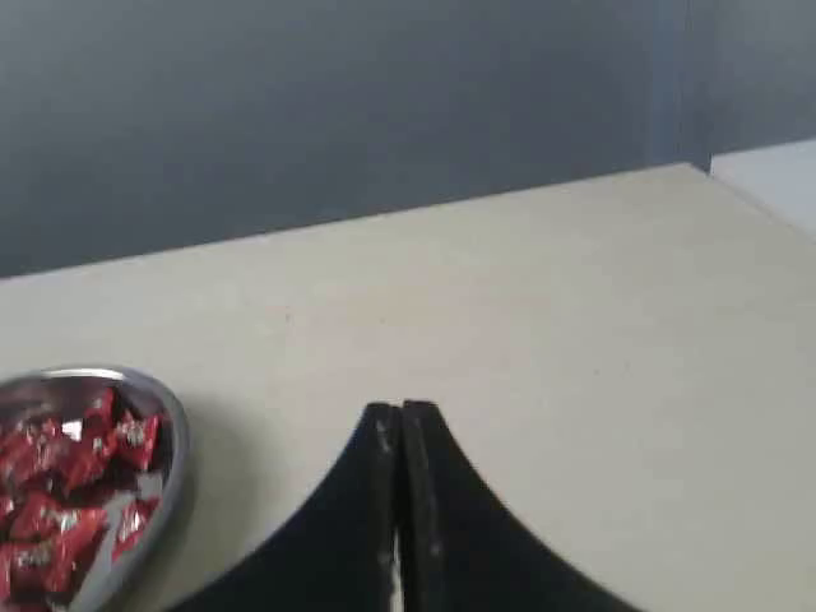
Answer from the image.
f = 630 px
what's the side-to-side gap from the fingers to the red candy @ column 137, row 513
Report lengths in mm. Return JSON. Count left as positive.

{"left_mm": 148}

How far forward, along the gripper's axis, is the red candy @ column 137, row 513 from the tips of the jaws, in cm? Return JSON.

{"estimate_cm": 18.8}

